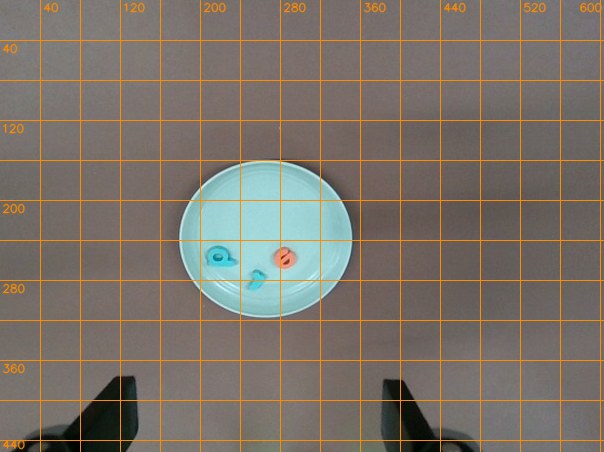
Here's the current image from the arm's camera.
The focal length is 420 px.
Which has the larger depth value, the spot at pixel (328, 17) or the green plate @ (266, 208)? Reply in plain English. That would be the green plate @ (266, 208).
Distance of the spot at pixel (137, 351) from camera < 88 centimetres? yes
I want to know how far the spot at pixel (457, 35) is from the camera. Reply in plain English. 43.6 centimetres or so.
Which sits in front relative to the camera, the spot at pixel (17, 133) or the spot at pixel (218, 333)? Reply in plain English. The spot at pixel (17, 133), by the look of it.
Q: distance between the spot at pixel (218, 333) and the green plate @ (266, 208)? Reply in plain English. 19.1 centimetres
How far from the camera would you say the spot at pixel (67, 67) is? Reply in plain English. Roughly 42.1 centimetres from the viewpoint.
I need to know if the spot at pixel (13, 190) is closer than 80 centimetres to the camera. yes
